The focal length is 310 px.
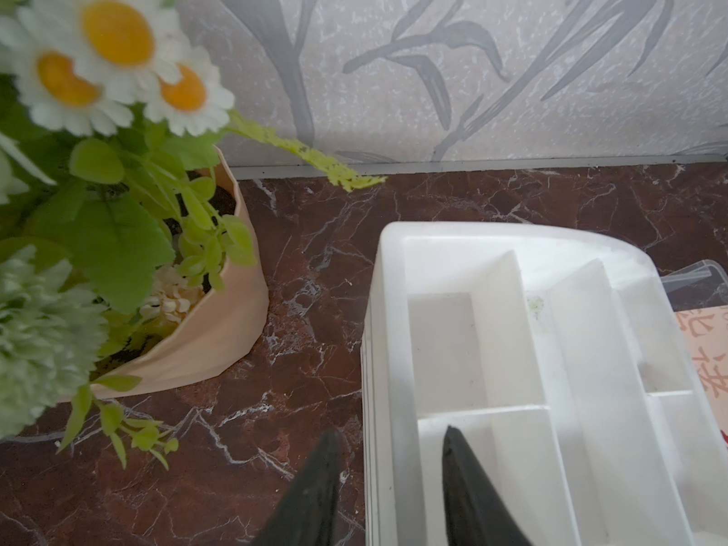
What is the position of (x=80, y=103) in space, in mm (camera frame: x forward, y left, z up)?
(80, 68, 38)

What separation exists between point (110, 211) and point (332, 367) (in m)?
0.260

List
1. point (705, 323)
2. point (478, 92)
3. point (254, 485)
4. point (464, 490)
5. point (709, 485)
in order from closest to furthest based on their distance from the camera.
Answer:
point (464, 490) → point (709, 485) → point (705, 323) → point (254, 485) → point (478, 92)

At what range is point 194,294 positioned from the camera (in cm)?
21.1

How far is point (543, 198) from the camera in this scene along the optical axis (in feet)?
1.506

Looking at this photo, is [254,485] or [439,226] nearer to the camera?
[439,226]

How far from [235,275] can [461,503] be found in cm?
19.4

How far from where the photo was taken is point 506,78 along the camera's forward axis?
0.382 meters

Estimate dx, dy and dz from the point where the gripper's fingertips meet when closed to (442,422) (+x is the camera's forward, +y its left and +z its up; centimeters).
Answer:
(3.0, -2.4, -0.8)

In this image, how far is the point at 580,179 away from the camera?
47.6cm

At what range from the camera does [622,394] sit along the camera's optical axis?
0.132 metres

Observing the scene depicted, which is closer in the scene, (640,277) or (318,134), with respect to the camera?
(640,277)

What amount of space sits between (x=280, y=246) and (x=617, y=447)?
1.233 ft

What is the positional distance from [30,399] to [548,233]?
0.198 metres

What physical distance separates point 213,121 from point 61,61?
0.101ft

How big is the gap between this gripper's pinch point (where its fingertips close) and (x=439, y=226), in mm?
79

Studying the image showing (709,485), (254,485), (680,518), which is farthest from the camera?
(254,485)

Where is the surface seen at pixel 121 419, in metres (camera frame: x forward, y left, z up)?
(0.156, 0.114, -0.065)

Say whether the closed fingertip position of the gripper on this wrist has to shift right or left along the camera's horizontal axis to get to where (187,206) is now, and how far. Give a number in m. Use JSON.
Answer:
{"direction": "left", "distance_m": 0.081}

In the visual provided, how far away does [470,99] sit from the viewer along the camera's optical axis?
40.5 centimetres

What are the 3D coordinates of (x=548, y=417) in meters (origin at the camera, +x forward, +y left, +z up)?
(0.111, -0.071, -0.052)

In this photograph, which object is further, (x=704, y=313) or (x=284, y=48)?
(x=284, y=48)

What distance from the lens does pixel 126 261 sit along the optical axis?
5.35 inches

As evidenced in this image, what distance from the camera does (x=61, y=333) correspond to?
0.109 meters

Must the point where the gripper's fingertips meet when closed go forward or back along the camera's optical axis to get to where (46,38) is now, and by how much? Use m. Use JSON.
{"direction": "back", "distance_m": 0.023}

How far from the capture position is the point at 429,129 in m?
0.445

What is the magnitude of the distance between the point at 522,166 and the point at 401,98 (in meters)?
0.234
